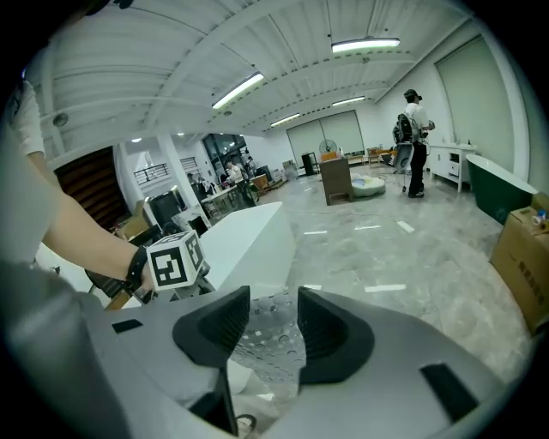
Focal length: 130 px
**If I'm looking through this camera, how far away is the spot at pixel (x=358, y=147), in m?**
Around 5.084 m

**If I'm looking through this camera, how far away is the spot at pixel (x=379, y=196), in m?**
Around 1.926 m

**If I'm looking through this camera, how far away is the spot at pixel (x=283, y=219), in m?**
Around 1.243 m

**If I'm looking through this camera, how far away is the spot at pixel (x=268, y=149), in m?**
Around 6.245 m

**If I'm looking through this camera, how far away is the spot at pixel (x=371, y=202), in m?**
Around 1.846 m

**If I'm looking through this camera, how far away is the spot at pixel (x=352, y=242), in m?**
Around 1.246 m

